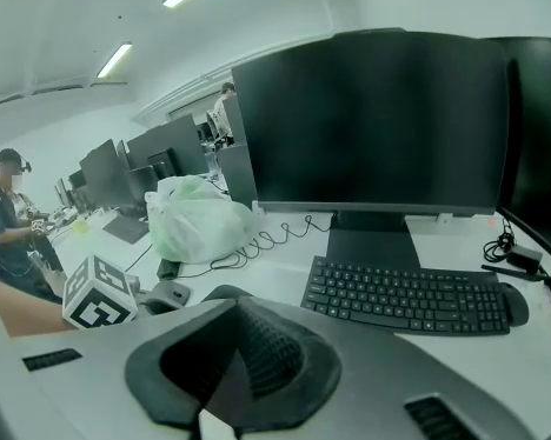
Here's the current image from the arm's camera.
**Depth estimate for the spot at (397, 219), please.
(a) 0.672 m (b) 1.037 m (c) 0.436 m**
c

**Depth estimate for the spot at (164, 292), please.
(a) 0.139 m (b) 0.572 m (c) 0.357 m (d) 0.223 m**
c

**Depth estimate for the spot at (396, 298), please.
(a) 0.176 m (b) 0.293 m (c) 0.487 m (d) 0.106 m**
b

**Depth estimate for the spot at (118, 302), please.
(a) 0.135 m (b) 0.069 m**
a

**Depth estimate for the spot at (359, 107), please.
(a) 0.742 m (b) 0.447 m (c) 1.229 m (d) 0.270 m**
d

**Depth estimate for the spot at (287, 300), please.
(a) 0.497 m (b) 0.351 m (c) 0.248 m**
b

